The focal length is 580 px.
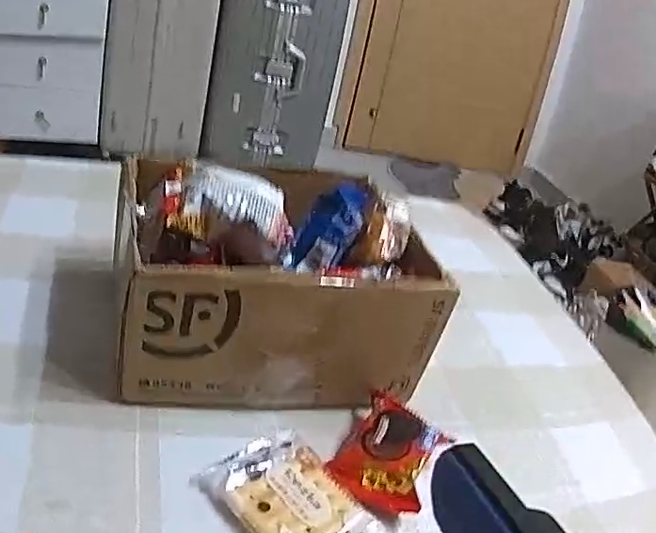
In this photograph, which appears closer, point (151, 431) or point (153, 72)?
point (151, 431)

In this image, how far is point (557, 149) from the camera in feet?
10.70

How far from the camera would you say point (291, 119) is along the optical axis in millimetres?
2036

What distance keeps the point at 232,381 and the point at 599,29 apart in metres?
3.27

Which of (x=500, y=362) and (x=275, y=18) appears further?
(x=275, y=18)

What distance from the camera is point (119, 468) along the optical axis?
1.250 ft

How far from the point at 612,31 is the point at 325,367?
10.292 feet

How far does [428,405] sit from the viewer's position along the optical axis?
52.9 centimetres

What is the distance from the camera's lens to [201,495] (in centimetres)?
38.5

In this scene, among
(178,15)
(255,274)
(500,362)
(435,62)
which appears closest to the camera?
(255,274)

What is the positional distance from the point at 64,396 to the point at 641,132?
9.752 ft

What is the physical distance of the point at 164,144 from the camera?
1992 millimetres

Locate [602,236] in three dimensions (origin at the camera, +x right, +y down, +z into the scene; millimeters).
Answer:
(1313, -142, 2520)

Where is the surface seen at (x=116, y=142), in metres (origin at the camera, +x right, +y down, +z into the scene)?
(-0.740, -0.449, 1.931)

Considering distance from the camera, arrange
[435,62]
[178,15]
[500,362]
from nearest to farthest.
1. [500,362]
2. [178,15]
3. [435,62]

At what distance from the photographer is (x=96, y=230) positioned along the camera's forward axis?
2.050 ft

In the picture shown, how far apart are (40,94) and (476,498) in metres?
2.03

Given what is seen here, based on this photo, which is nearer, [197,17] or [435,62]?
[197,17]

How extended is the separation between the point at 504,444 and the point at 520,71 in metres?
2.92

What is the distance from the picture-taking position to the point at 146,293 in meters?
0.37

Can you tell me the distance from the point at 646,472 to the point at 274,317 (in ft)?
1.44

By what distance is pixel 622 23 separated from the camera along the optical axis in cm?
266.9

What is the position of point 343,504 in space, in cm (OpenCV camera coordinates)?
(1.6, 16.7, 38.9)
